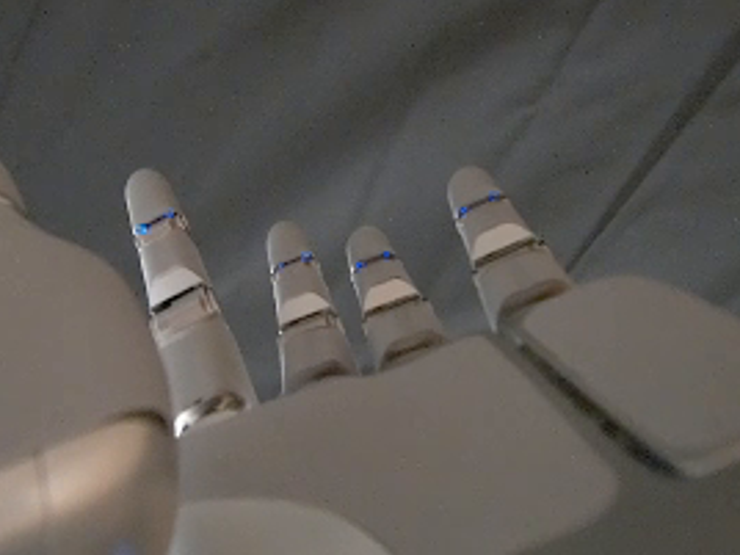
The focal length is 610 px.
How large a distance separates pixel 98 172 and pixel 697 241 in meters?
0.620

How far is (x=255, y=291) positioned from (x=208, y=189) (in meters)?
0.117

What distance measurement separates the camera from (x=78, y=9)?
653 millimetres

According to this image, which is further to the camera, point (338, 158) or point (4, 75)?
point (4, 75)

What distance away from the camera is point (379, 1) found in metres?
0.515

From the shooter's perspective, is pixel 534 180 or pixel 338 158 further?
pixel 338 158

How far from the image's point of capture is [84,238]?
2.527 feet

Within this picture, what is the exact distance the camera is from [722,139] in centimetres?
46.2

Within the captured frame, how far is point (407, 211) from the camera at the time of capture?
0.571 m

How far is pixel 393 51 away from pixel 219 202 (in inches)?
9.79

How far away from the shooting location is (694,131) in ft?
1.529

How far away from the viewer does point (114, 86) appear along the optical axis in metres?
0.664

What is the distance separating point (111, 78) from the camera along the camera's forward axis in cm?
66.2

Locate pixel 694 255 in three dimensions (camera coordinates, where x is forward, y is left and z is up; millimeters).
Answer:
(496, -224, 17)

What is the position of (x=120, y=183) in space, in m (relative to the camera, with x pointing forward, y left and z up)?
(0.710, 0.311, 0.107)

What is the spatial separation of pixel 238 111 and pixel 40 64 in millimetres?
316

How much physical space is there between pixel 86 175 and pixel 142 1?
8.96 inches

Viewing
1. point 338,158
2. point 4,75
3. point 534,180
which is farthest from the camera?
point 4,75

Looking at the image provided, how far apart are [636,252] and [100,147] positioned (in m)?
0.575

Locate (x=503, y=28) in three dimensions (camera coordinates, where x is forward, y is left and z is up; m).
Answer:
(0.487, -0.097, 0.175)

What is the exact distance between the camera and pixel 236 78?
59.4 cm

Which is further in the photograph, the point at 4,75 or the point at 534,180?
the point at 4,75

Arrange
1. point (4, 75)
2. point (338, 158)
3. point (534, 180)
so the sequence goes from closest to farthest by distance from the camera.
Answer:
point (534, 180)
point (338, 158)
point (4, 75)
